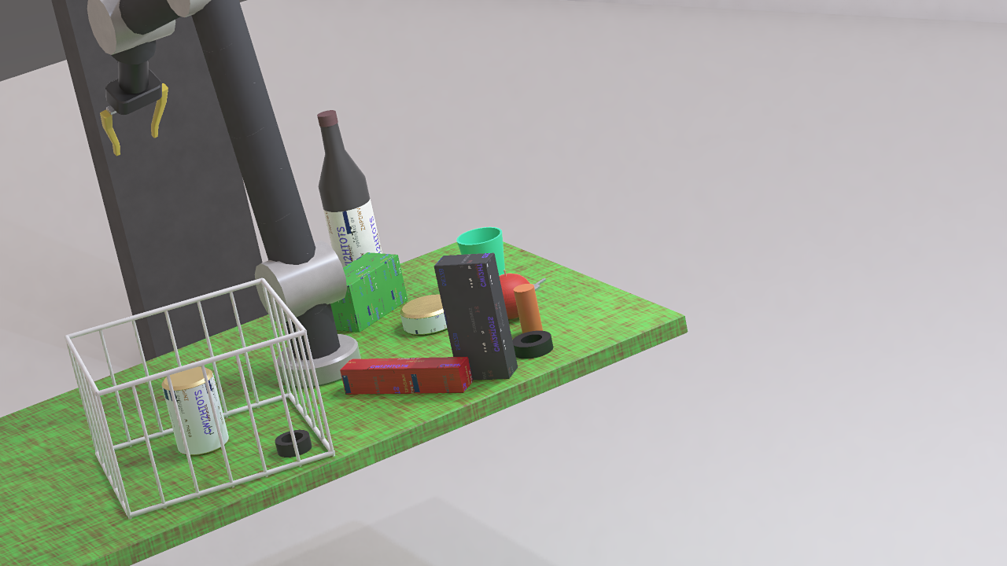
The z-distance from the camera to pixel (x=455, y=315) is 4.0 m.
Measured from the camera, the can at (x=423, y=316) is 4.2 m away.
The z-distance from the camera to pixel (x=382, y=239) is 6.6 m.
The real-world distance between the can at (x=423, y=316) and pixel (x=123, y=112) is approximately 0.6 m.
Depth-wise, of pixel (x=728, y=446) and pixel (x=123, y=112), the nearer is pixel (x=123, y=112).
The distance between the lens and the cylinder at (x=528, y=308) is 4.1 m.
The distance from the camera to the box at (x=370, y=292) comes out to 4.3 m.
